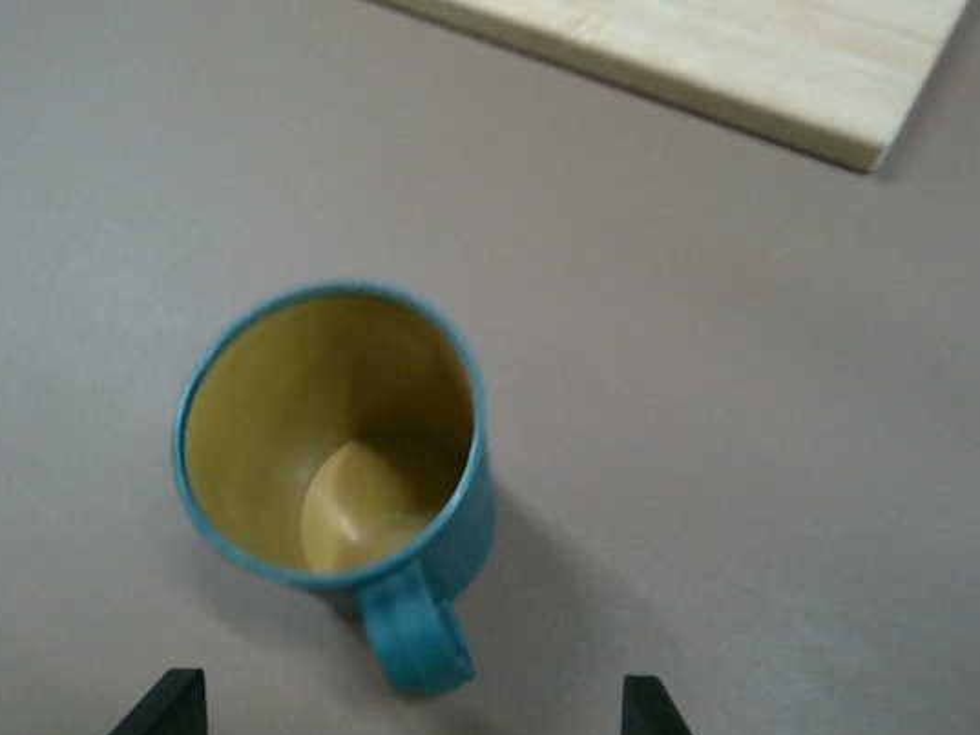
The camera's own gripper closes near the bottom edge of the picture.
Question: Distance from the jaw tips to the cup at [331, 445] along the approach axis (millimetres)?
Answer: 97 millimetres

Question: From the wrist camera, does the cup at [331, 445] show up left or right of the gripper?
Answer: left

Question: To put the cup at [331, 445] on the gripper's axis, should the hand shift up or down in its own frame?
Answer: up

